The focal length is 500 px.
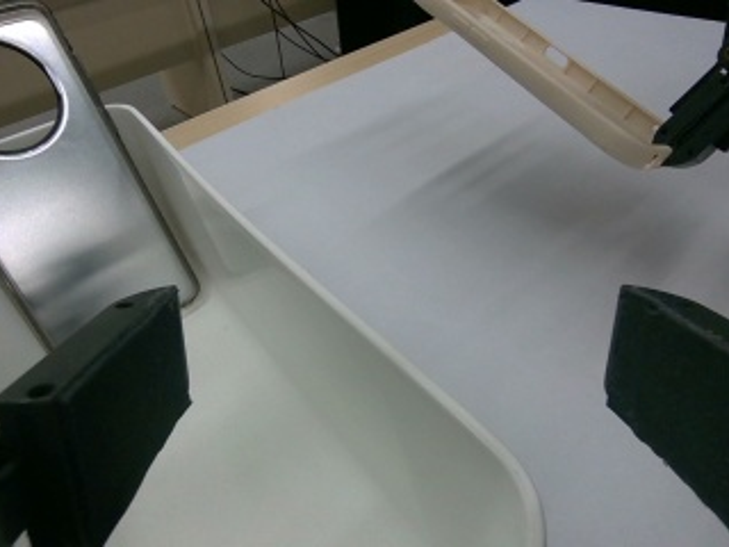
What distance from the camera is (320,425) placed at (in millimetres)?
208

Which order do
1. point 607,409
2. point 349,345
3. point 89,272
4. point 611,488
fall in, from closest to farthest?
point 349,345
point 611,488
point 607,409
point 89,272

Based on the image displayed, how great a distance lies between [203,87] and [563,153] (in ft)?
5.551

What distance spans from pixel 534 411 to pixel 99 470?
185 mm

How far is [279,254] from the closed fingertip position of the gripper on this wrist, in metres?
0.052

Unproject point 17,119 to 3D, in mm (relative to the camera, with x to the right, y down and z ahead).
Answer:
(-989, -437, 1380)

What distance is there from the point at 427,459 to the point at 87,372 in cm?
9.6

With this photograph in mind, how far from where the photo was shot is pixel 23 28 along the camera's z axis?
22.8 cm

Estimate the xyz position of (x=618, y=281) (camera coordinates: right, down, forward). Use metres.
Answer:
(0.134, 0.004, 0.263)

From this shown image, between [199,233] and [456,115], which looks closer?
[199,233]

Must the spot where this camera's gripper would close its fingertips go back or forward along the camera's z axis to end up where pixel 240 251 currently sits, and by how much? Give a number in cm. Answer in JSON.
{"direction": "forward", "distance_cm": 7.5}

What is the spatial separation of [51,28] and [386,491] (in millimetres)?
259

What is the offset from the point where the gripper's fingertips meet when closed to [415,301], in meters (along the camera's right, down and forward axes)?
(0.019, 0.008, 0.151)

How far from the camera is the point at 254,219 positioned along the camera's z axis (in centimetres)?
33.3

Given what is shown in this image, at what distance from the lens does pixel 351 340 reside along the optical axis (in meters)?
0.135

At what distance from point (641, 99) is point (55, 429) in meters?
0.459

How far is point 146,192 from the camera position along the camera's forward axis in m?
0.258

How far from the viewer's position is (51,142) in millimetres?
237

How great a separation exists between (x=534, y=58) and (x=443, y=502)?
7.82 inches

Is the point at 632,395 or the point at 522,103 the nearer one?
the point at 632,395

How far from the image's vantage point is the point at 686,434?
0.079 m

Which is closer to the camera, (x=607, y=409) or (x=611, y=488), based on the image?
(x=611, y=488)

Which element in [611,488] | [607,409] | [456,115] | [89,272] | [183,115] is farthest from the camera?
[183,115]

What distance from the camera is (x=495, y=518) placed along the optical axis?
0.366 ft

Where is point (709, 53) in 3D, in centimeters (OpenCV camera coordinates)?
(31.2, -19.9, 44.9)

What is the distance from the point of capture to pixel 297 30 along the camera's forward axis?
178.3 cm

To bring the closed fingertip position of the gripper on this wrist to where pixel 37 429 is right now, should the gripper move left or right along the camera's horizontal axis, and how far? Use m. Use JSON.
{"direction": "left", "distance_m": 0.048}
